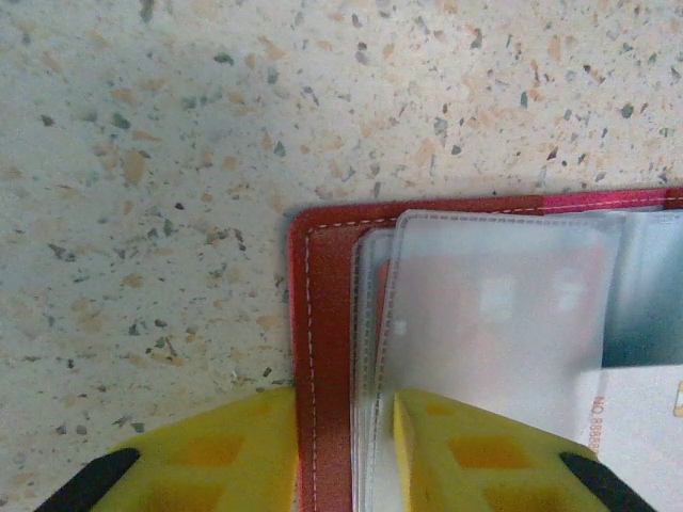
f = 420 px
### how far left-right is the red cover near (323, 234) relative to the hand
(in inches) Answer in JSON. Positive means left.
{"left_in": 0.2}

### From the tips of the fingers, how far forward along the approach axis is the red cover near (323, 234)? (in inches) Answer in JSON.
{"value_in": 0.2}

